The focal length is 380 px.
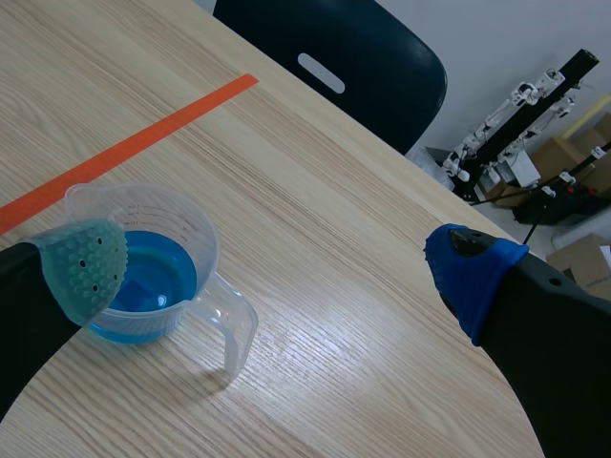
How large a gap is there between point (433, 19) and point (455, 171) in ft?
2.339

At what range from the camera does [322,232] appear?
405 millimetres

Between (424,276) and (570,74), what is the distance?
147.8 centimetres

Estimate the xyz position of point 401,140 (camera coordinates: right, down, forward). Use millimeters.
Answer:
(158, -152, 656)

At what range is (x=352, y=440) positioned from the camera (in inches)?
11.81

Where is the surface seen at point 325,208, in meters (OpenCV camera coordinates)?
(0.015, -0.021, 0.426)

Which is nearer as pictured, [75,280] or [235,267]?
[75,280]

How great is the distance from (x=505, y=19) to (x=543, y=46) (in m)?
0.224

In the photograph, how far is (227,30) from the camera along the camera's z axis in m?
0.537

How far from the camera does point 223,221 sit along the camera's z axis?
14.22 inches

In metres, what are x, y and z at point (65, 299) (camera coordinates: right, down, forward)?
(-0.057, 0.017, 0.085)

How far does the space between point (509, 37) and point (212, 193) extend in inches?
64.17

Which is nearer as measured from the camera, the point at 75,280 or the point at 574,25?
the point at 75,280

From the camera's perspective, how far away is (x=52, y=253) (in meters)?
0.081

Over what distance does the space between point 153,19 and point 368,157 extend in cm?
33.6

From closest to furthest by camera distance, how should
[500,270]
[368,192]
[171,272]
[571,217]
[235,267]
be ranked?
[500,270], [171,272], [235,267], [368,192], [571,217]

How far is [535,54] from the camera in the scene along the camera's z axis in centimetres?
156.1

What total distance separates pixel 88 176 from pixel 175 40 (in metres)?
0.248

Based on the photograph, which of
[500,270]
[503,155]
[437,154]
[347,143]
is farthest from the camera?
[437,154]

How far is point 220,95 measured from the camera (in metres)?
0.454

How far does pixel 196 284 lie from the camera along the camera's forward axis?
0.267 meters

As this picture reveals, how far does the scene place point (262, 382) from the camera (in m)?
0.296
